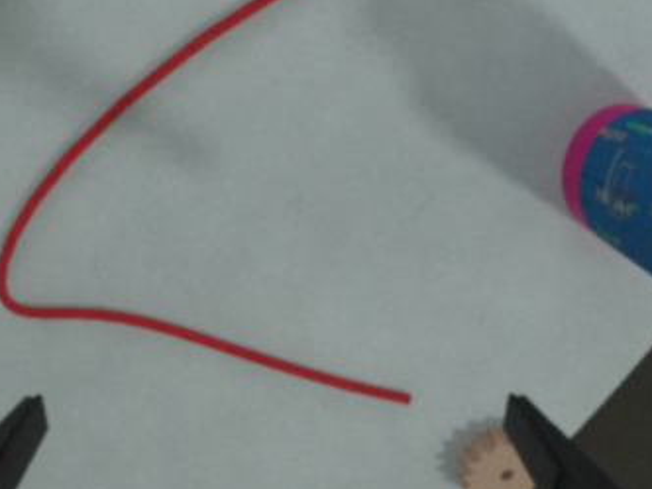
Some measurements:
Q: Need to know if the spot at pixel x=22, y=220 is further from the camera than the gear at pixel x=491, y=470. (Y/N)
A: N
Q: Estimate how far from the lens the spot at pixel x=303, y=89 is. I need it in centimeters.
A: approximately 21.0 cm
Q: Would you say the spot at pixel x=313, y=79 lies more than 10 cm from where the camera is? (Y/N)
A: Y
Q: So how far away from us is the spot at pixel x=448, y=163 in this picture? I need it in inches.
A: approximately 8.7 in
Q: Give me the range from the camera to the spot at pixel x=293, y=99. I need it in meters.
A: approximately 0.211 m
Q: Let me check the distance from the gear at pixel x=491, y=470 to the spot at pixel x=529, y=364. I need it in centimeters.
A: approximately 4.8 cm
